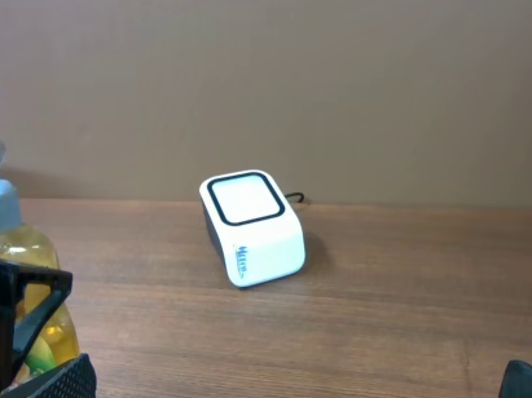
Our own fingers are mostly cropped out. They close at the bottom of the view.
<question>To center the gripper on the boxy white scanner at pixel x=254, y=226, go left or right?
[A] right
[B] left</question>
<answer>[B] left</answer>
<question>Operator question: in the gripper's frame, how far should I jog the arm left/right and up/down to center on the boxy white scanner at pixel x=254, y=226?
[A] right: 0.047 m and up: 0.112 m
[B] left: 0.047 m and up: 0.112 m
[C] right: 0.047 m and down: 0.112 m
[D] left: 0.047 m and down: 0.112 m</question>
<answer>[D] left: 0.047 m and down: 0.112 m</answer>
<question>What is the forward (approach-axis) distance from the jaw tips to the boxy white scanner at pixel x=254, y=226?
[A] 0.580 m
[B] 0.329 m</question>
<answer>[B] 0.329 m</answer>
